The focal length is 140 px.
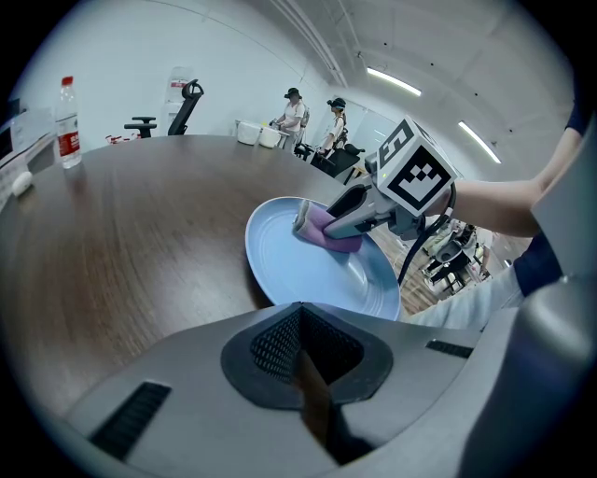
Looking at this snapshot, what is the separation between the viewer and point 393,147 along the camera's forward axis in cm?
11.8

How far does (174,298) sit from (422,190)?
0.26 m

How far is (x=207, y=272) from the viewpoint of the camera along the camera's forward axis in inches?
5.26

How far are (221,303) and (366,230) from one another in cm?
20.0

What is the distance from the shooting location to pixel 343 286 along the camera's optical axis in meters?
0.19

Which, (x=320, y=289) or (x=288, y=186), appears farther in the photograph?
(x=288, y=186)

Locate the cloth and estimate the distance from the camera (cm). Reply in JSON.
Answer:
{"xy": [321, 227], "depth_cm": 23.2}

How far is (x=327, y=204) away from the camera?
1.316ft

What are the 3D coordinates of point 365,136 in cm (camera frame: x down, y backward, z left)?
(-339.7, -395.7, -222.0)

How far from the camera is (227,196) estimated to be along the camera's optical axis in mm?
240

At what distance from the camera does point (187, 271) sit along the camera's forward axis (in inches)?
4.87

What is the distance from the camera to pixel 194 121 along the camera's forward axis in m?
1.56

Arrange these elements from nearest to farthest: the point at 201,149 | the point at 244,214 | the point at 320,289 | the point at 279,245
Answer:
the point at 320,289
the point at 279,245
the point at 244,214
the point at 201,149

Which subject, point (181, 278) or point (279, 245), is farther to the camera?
point (279, 245)

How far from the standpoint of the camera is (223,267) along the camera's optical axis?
0.479 ft

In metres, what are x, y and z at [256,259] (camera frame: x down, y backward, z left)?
(0.025, -0.153, 0.049)

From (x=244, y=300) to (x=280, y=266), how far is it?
2.30 inches

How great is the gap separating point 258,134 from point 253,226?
0.73 metres
